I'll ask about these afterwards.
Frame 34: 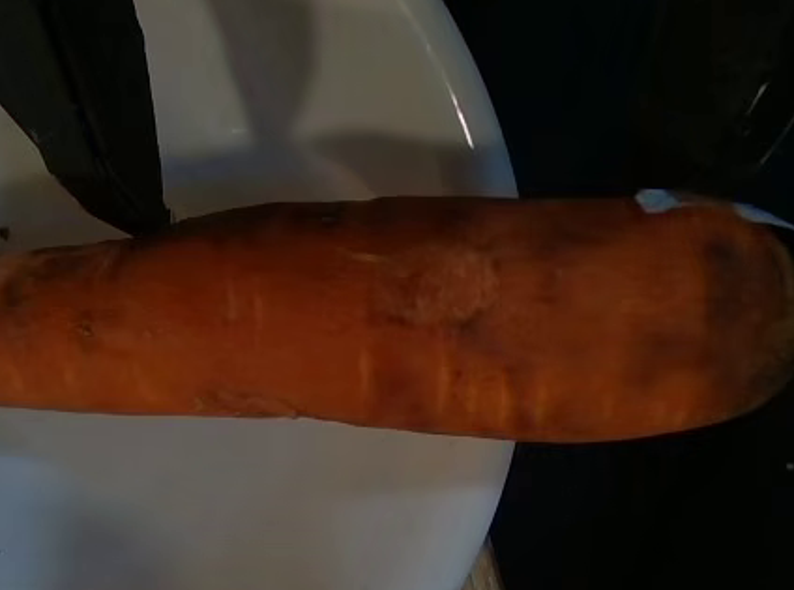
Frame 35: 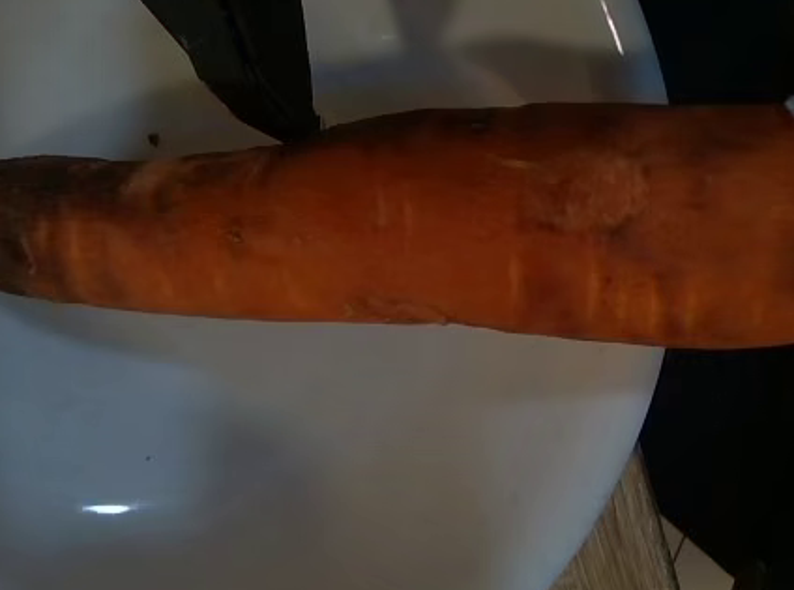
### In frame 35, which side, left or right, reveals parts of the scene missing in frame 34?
left

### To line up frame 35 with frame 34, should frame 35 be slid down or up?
down

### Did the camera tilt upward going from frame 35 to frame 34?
yes

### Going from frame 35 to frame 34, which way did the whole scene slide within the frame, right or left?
left

